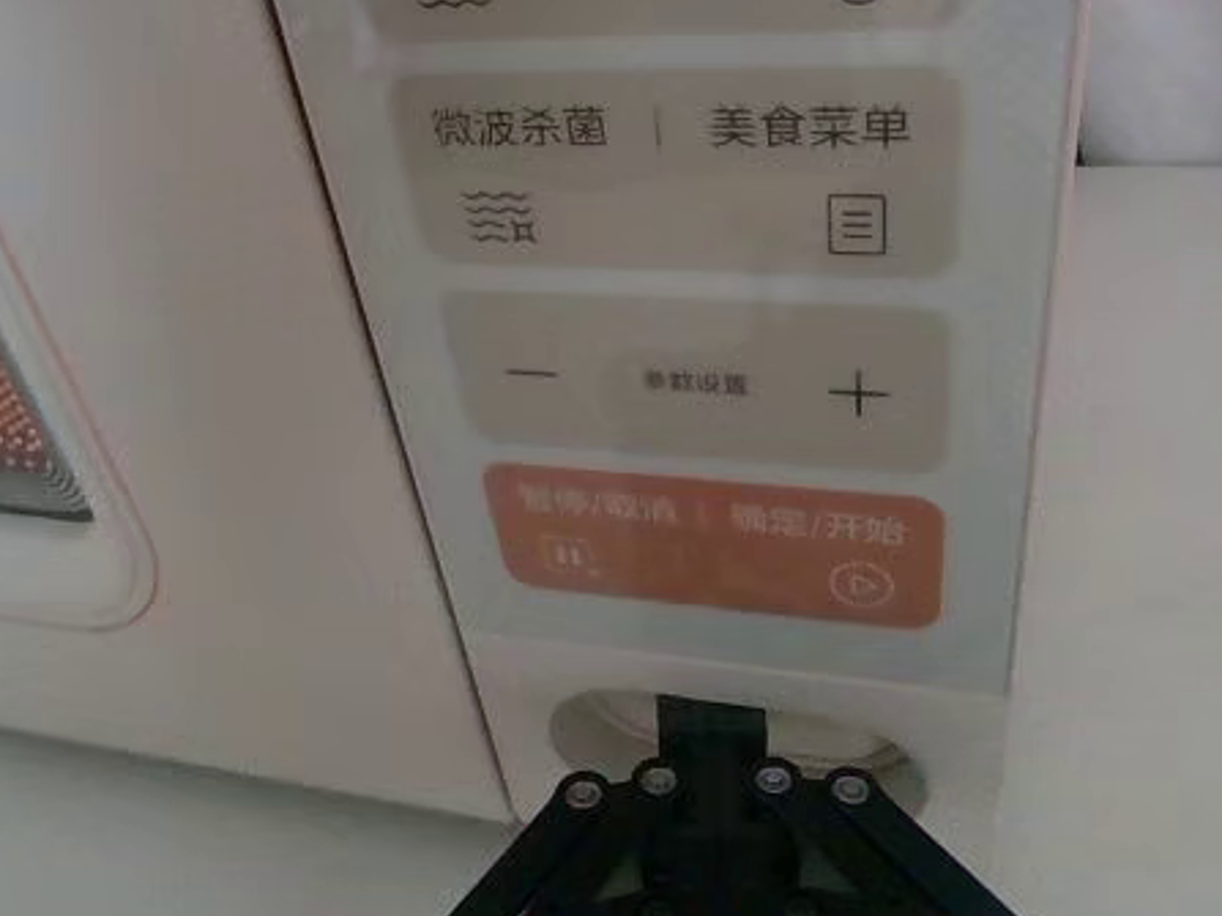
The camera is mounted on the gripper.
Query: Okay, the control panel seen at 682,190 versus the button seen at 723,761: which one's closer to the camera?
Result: The control panel.
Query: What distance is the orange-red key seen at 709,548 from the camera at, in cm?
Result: 13.7 cm.
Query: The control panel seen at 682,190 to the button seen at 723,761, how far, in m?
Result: 0.081 m.
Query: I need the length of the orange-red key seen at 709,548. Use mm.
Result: 58 mm.
